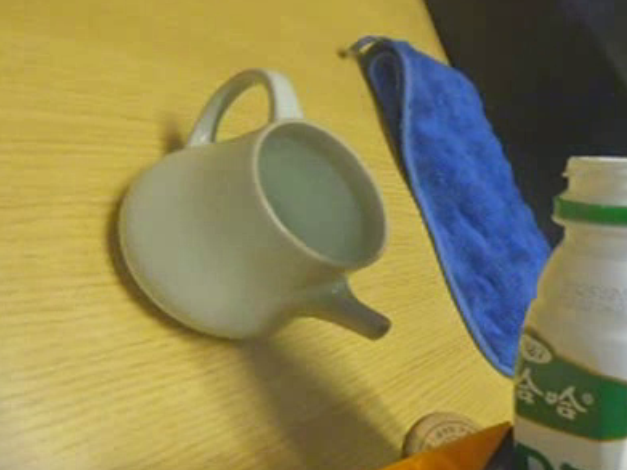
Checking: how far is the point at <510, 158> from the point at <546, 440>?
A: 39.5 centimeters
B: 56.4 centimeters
B
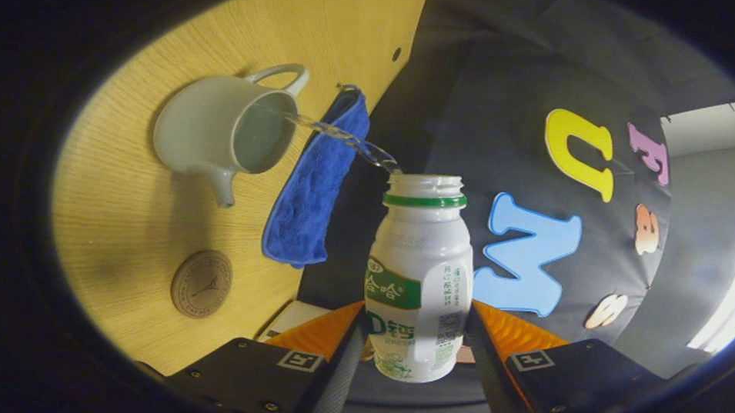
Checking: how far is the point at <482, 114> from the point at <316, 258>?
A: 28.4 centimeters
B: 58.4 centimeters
B
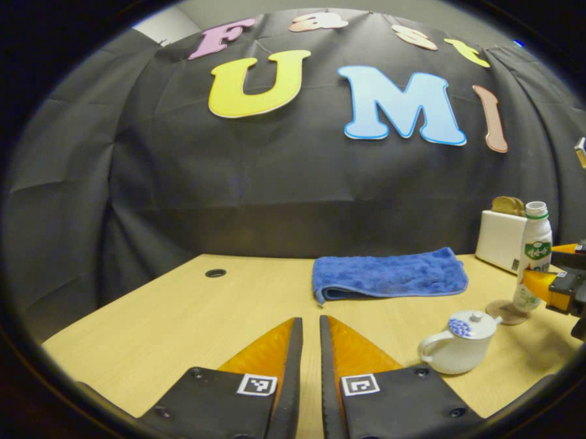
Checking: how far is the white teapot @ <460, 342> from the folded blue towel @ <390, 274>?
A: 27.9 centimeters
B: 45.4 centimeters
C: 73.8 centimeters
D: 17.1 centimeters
A
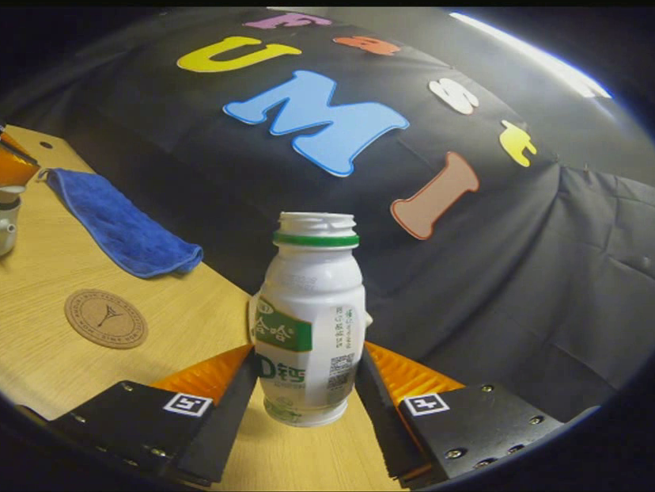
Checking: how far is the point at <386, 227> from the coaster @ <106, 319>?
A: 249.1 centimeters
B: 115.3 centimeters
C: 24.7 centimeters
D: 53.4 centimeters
D
